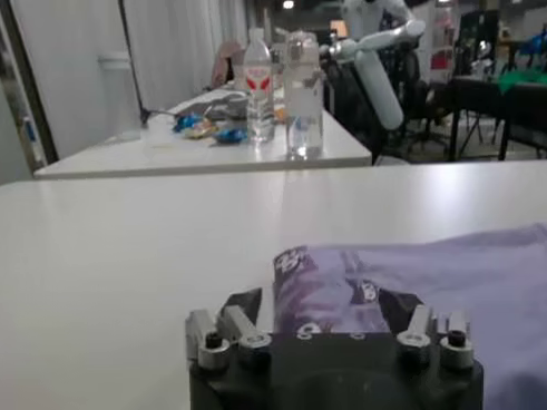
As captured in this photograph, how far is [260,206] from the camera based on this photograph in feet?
1.483

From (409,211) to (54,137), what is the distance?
6.505 feet

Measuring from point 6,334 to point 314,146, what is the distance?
0.517m

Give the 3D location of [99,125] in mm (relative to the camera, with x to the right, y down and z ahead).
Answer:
(-1064, -489, 2348)

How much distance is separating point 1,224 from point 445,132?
14.351 ft

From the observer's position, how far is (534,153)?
332.7cm

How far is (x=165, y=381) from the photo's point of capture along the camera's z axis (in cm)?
21.4

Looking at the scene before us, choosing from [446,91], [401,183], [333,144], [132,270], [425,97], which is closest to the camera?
[132,270]

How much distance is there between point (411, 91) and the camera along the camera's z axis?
3.563m

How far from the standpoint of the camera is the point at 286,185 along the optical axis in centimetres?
51.7

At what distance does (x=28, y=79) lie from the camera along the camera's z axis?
175.3cm

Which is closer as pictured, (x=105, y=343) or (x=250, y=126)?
(x=105, y=343)

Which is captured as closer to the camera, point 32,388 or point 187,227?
point 32,388

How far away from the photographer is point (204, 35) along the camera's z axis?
205.41 inches

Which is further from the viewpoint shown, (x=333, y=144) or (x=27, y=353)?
(x=333, y=144)

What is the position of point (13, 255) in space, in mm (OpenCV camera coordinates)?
(-251, 49, 373)

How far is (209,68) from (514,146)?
13.563ft

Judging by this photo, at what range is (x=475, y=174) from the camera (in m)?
0.512

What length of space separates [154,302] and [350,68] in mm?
2136

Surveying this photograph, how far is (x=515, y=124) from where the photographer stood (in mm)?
2195

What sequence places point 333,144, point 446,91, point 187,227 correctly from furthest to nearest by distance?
point 446,91 > point 333,144 > point 187,227

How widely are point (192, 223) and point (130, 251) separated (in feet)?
0.246

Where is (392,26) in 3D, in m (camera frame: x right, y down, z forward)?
(0.679, -1.014, 2.045)
